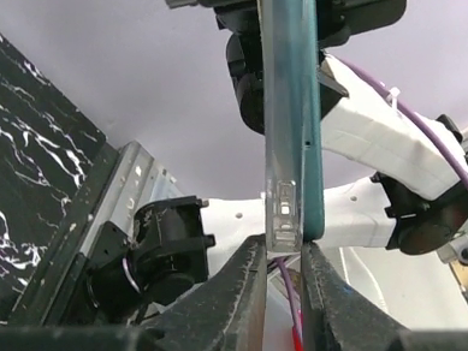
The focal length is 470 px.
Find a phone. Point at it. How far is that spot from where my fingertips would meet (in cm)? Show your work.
Where the fingertips would meet: at (281, 250), depth ≈ 14.9 cm
Phone: at (290, 81), depth ≈ 11.3 cm
Forward = object depth - fingertip depth = 11.3 - 14.9 = -3.6 cm
Right of the fingertips ≈ 0.3 cm
Down from the fingertips ≈ -4.5 cm
Total distance = √(forward² + right² + down²) = √((-3.6)² + 0.3² + (-4.5)²) = 5.8 cm
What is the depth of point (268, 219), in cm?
13.4
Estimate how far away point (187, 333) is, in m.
0.075
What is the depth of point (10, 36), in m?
0.598
